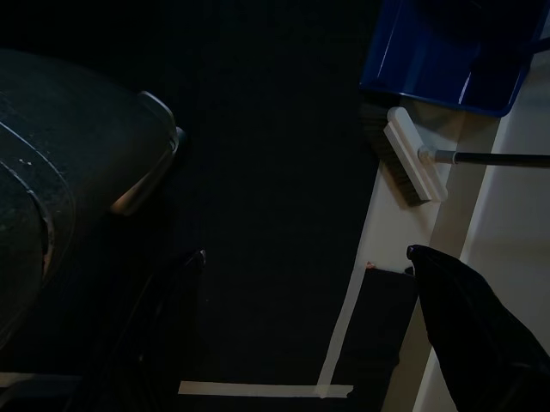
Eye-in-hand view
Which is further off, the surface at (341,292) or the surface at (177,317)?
the surface at (341,292)
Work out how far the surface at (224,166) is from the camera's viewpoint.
56.9 cm
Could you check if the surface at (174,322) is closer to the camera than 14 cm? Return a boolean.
true
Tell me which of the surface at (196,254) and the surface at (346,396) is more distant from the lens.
the surface at (346,396)
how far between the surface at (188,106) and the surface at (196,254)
47.4 cm
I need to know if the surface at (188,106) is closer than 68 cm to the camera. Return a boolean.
true
